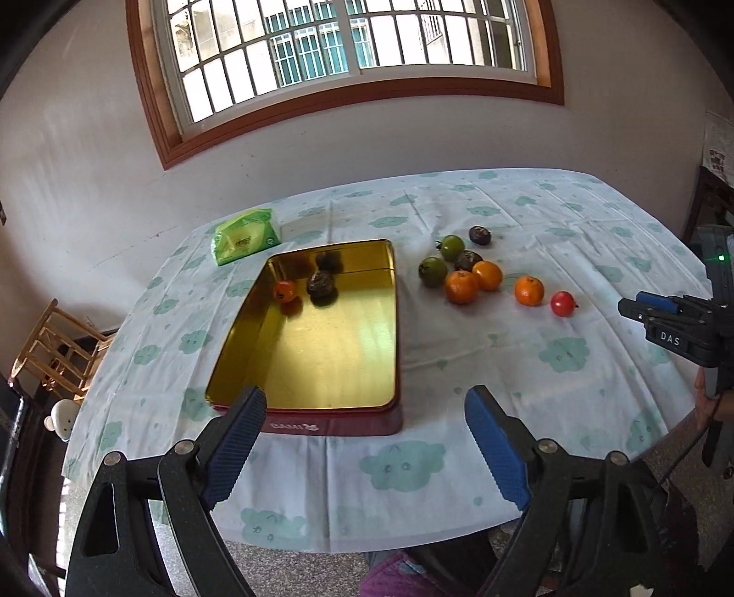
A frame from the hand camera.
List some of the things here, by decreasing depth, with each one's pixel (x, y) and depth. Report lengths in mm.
1. green tissue pack: [251, 232]; 484 mm
2. dark brown dried fruit: [478, 235]; 397 mm
3. green tomato: [450, 246]; 368 mm
4. dark brown dried fruit: [320, 284]; 360 mm
5. red tomato: [284, 291]; 359 mm
6. dark brown dried fruit: [466, 260]; 346 mm
7. green tomato: [433, 271]; 335 mm
8. gold metal tray: [342, 353]; 298 mm
9. red tomato: [562, 303]; 264 mm

